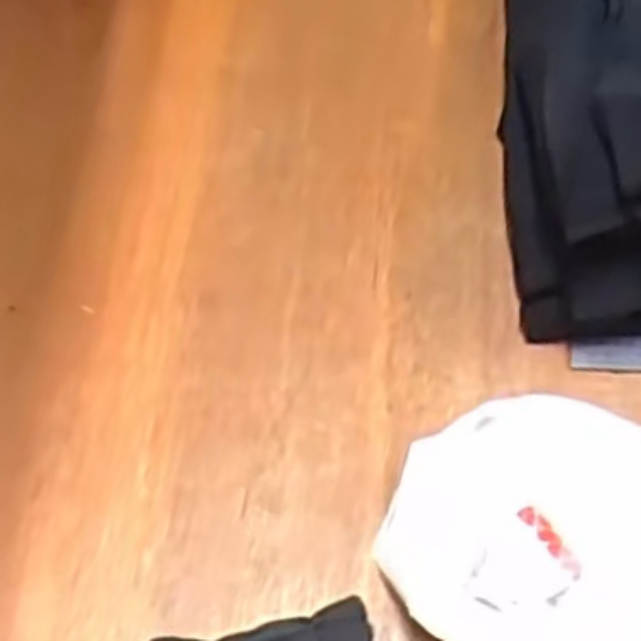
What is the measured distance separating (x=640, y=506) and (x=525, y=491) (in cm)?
6.8

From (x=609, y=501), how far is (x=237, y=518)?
223 millimetres

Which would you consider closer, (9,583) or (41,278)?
(9,583)

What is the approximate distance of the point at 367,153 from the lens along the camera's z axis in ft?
2.710

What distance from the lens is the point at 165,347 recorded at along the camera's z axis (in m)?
0.756

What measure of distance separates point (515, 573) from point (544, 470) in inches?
2.52

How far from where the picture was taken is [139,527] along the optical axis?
27.01 inches

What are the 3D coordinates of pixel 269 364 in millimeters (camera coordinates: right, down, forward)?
(-32, 29, 742)

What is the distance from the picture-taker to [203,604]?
65.6cm

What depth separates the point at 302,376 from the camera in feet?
2.408

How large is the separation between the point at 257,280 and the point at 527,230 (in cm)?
18.6

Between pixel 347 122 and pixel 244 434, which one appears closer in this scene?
pixel 244 434

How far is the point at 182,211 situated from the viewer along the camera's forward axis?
81.2 centimetres

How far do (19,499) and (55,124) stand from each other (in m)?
0.282

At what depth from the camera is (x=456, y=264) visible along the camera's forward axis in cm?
76.3

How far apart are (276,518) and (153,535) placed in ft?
0.243

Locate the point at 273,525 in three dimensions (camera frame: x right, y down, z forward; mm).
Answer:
(-28, 124, 680)

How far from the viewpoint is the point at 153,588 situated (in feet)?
2.184

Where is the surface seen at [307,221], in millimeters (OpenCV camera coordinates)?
(-8, -68, 800)

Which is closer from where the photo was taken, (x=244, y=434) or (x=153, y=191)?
(x=244, y=434)

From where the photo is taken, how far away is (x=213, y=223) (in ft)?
2.639
